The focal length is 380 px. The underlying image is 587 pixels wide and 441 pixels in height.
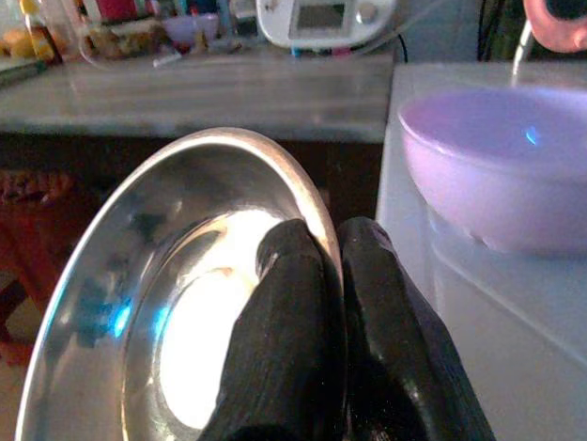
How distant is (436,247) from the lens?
7.53 inches

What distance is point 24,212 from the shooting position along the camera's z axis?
2.638 feet

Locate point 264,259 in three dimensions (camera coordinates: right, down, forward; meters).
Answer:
(-0.006, 0.008, 0.081)

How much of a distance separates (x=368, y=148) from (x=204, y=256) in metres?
0.272

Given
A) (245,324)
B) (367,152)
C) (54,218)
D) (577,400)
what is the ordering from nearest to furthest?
1. (245,324)
2. (577,400)
3. (367,152)
4. (54,218)

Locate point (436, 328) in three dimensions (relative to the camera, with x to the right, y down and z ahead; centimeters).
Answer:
(2.4, 1.8, 6.4)

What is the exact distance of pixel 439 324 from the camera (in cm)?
6.5

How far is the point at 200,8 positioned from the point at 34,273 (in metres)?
0.744

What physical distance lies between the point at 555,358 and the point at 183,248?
0.492ft

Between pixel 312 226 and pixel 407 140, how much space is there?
12.4 cm

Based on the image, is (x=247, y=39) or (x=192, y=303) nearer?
(x=192, y=303)

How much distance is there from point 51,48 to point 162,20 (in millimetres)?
247

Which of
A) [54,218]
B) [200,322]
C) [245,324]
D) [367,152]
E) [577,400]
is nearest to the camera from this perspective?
[245,324]

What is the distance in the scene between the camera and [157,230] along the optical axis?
0.559 ft

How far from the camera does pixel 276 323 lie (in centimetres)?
6.0

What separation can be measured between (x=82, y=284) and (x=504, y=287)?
7.28 inches

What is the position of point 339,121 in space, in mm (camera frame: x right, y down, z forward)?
(46, -101, 385)

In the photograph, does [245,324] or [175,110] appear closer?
[245,324]

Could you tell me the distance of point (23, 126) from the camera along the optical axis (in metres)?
0.497

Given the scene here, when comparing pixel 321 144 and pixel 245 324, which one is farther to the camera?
pixel 321 144

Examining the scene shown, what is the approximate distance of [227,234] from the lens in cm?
15.7

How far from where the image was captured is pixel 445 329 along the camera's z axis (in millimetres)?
66

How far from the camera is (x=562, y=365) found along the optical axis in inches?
5.10
